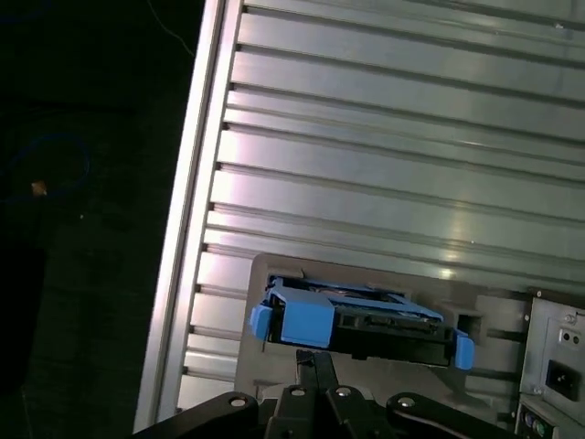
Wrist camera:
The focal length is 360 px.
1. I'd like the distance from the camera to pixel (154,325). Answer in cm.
approx. 34.3 cm
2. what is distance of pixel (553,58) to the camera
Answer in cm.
approx. 36.1 cm
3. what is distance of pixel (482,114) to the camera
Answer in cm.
approx. 35.8 cm
